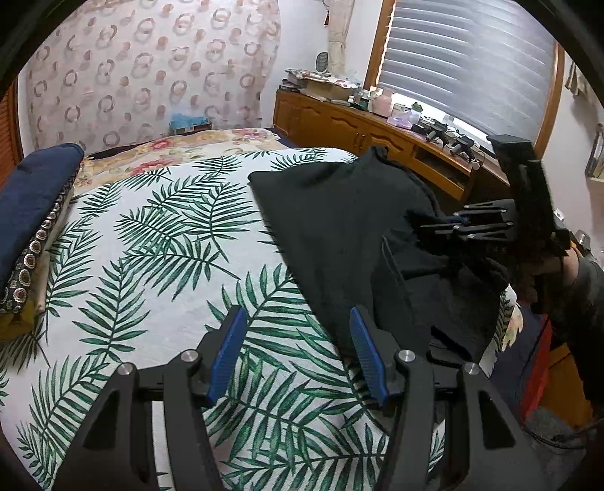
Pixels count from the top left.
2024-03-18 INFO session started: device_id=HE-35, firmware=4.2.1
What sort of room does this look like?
It looks like a bedroom, with a bed taking up much of the view.
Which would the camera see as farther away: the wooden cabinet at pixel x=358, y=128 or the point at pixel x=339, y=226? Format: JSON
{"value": "wooden cabinet"}
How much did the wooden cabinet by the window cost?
The photo can't show its price.
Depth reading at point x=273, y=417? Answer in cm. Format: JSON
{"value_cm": 12}
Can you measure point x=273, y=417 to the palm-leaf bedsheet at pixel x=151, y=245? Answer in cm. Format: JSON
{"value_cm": 20}
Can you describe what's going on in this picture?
A black garment is spread out on a bed covered with a white sheet printed with green leaves. A gripper with blue pads is in the foreground, and another black gripper device is held in a hand on the right, over the garment. Behind the bed are a patterned curtain, a wooden cabinet with clutter on top, and a window with closed blinds.
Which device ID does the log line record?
HE-35
